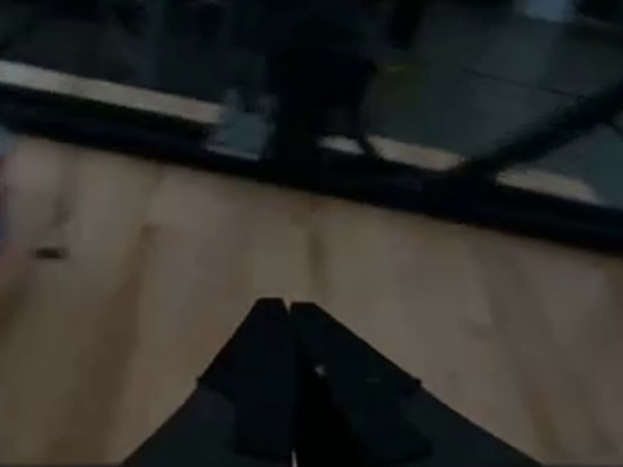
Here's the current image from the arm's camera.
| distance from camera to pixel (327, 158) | 0.656 m. |
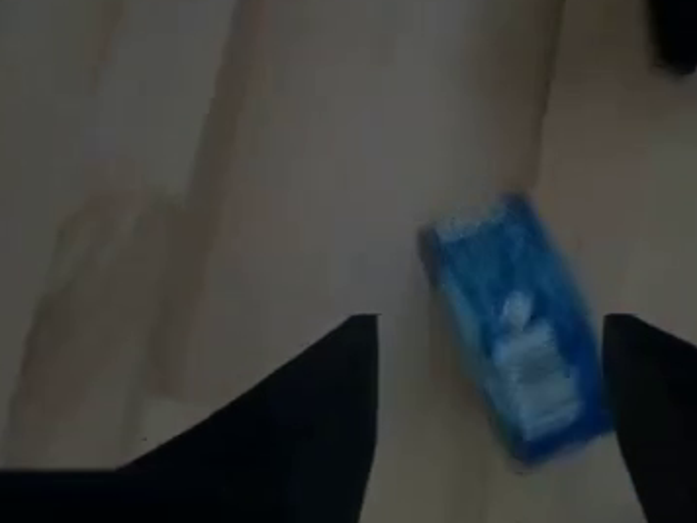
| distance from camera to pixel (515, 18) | 0.263 m. |
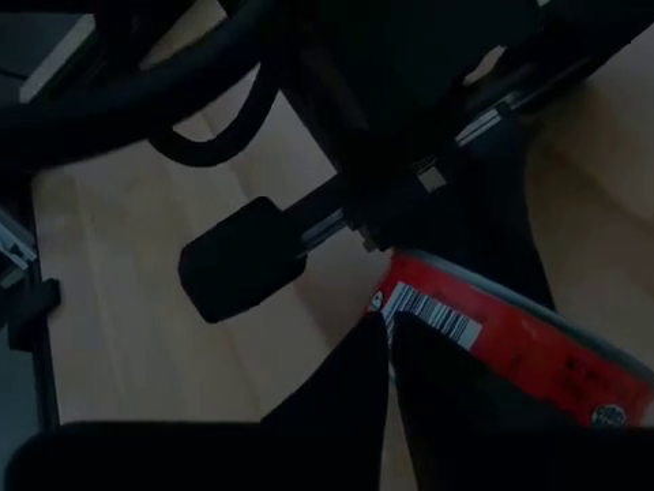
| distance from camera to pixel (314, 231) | 0.156 m. |
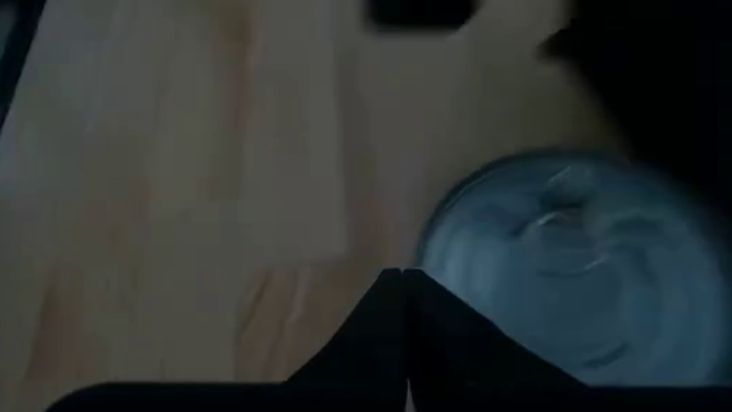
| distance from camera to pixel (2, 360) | 0.188 m. |
